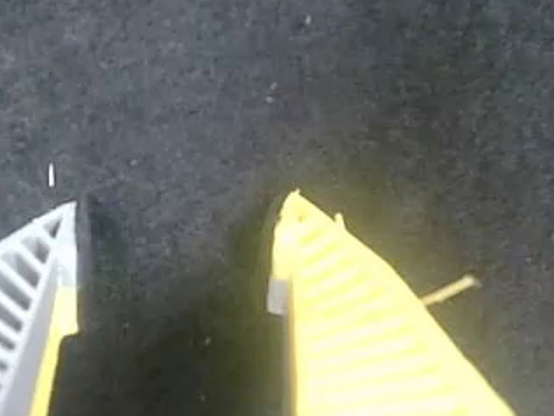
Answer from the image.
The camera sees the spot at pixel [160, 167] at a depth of 0.122 meters.
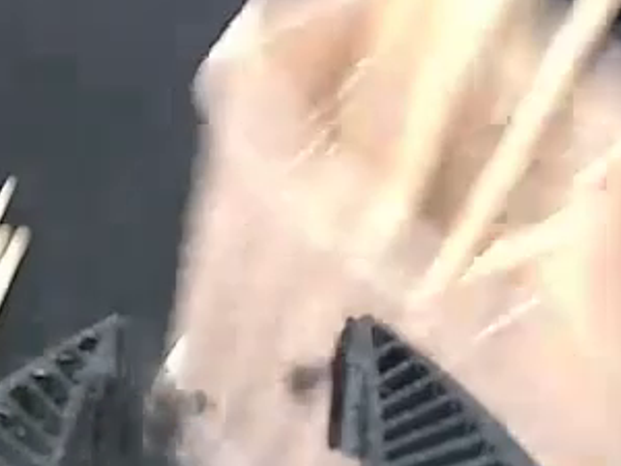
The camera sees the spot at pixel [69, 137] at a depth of 0.327 meters.
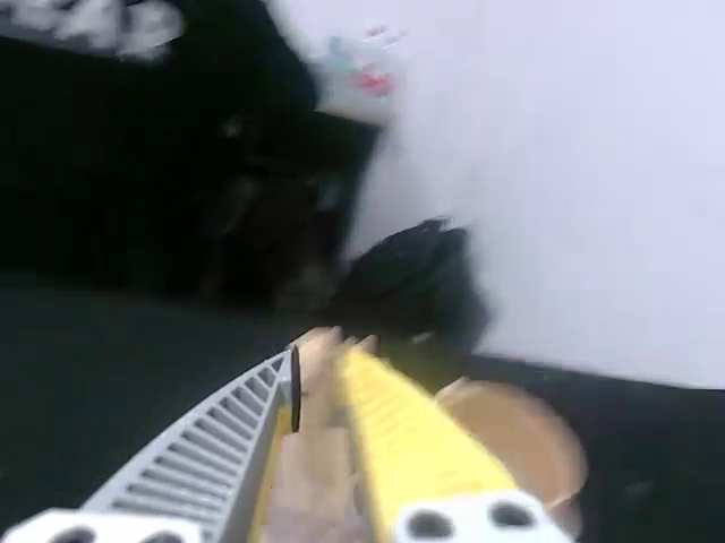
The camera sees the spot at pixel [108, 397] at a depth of 0.409 meters.
